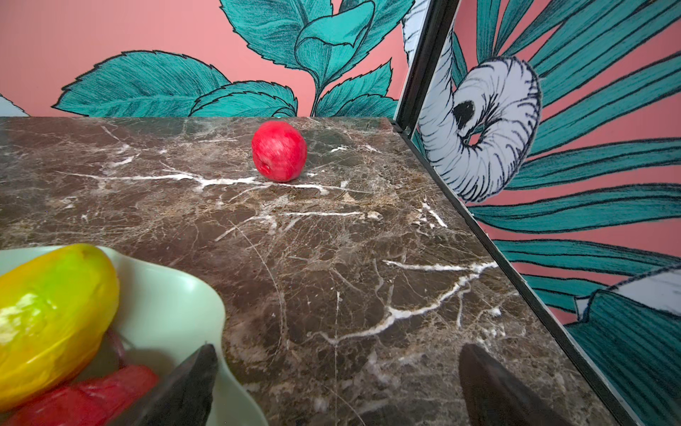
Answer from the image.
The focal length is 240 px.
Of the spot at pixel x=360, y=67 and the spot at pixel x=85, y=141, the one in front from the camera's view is the spot at pixel x=85, y=141.
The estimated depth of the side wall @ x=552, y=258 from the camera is 25.9 cm.
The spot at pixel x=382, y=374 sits 16.5 cm from the camera.
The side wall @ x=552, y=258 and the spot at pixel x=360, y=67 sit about 36.5 cm from each other.
